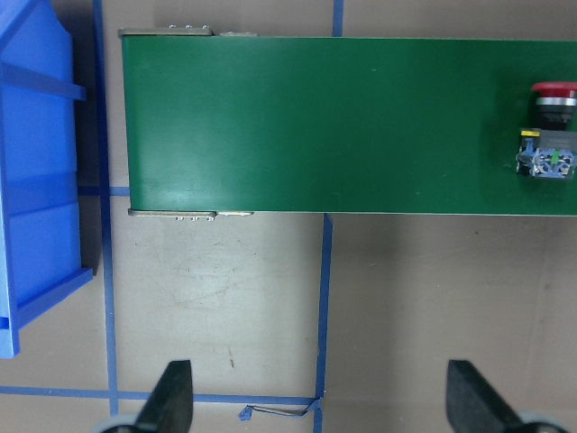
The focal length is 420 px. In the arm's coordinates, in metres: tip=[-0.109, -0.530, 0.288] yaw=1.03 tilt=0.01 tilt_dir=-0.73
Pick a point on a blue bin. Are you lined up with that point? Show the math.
Blue bin: pixel (41, 271)
Going straight down, the gripper lands at: (304, 238)
Error right in the picture: about -0.241 m
Error up in the picture: about -0.013 m
Picture right, in the arm's axes = (cos(yaw), sin(yaw)) = (cos(1.03), sin(1.03)) = (0.515, 0.857)
Picture up, in the arm's axes = (-sin(yaw), cos(yaw)) = (-0.857, 0.515)
Move = error right * picture right + error up * picture up = -0.241 * (0.515, 0.857) + (-0.013) * (-0.857, 0.515) = (-0.113, -0.213) m
Goal = tip + move = (-0.109, -0.530) + (-0.113, -0.213) = (-0.222, -0.743) m
Length of the move = sqrt((-0.113)^2 + (-0.213)^2) = 0.241 m
Lined up (within 0.02 m)? 0.241 >= 0.02, so no
